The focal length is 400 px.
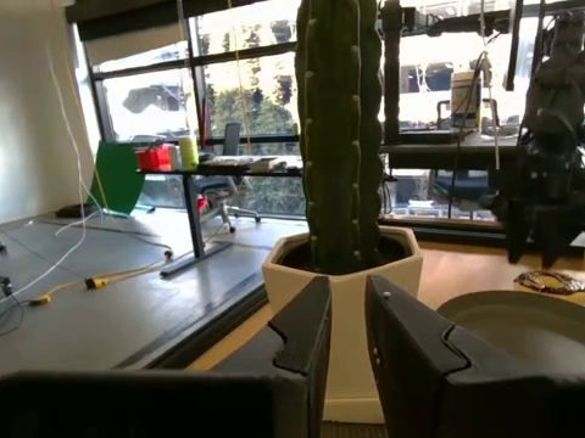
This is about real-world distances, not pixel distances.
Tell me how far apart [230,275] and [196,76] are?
1.945m

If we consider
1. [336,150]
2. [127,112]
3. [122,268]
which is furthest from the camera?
[127,112]

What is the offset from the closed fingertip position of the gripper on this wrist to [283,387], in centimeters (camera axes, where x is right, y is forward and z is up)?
(-1.7, -7.3, 0.5)

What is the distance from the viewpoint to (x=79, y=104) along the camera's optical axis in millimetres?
4098

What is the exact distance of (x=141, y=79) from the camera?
3.851 metres

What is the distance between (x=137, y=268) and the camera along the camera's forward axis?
281.8 cm

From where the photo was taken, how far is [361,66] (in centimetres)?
27.5

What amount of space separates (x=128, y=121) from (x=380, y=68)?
13.951 ft

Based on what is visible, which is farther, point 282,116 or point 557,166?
point 282,116

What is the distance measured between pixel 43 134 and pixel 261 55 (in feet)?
7.816

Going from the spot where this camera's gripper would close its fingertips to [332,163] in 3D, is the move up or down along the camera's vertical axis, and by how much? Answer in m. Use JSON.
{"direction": "up", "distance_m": 0.061}

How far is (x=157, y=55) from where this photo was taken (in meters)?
3.700

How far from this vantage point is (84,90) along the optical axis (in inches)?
160.14

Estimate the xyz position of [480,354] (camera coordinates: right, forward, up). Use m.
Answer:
(0.030, 0.060, -0.022)

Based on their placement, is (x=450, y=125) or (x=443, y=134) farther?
(x=450, y=125)

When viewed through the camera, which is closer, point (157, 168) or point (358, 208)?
point (358, 208)

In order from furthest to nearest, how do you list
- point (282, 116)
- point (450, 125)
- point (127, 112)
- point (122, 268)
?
point (127, 112) → point (282, 116) → point (122, 268) → point (450, 125)

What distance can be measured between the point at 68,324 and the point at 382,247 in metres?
2.261

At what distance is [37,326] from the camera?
2.168m

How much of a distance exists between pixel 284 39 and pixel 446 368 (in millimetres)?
3355

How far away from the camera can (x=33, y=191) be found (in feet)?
13.217

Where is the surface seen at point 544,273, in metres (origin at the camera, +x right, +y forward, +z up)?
(0.370, 0.556, -0.080)

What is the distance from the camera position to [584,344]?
38.3 cm

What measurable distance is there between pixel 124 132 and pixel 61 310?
92.85 inches

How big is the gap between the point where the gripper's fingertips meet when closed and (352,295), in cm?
19.3

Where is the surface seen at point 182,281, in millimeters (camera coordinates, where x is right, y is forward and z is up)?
(-697, 2545, -399)

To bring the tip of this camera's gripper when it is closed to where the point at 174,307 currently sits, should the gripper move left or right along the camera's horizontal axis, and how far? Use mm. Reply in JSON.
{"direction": "left", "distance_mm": 667}
